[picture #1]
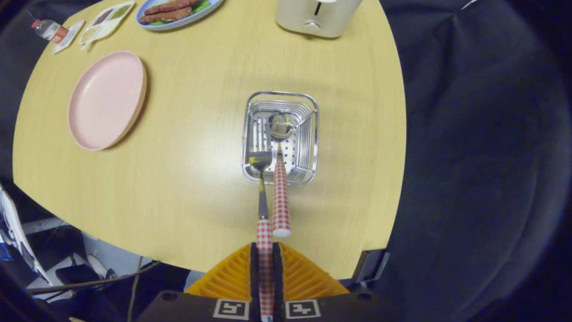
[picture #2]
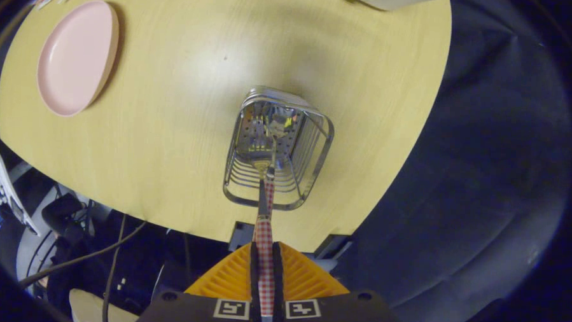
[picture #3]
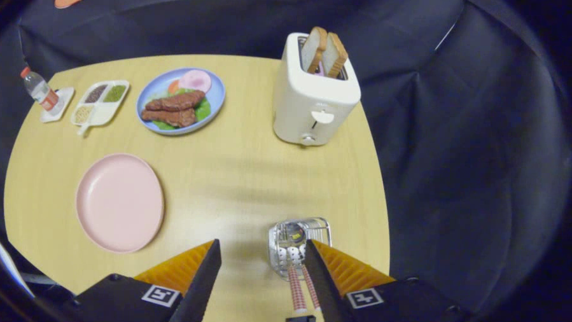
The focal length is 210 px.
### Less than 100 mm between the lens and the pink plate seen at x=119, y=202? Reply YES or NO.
NO

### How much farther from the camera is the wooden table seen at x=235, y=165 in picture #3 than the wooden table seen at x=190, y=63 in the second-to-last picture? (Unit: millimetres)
183 mm

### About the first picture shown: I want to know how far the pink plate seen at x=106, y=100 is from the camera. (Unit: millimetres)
258 mm

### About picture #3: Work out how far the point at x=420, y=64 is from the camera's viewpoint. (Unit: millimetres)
615 mm

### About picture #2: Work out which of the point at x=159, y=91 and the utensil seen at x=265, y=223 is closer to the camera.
the utensil seen at x=265, y=223

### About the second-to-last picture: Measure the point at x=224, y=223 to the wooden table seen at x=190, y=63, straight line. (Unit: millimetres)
283 mm

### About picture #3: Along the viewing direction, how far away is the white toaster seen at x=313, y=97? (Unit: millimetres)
292 mm

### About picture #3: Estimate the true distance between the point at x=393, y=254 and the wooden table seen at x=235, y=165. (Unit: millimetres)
986 mm

